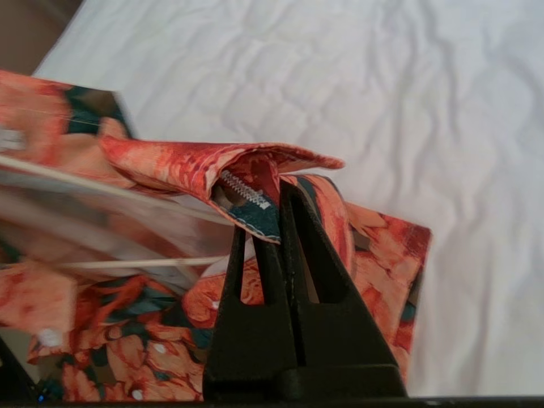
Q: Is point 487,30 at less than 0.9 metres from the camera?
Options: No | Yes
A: Yes
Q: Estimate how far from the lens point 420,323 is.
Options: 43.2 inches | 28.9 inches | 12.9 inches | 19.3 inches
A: 12.9 inches
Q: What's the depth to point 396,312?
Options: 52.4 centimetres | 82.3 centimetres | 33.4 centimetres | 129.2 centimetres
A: 33.4 centimetres
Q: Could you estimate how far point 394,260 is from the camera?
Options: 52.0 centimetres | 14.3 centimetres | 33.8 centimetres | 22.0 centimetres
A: 33.8 centimetres
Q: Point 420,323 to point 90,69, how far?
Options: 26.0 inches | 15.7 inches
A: 26.0 inches
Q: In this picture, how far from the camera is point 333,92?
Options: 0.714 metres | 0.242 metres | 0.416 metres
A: 0.416 metres
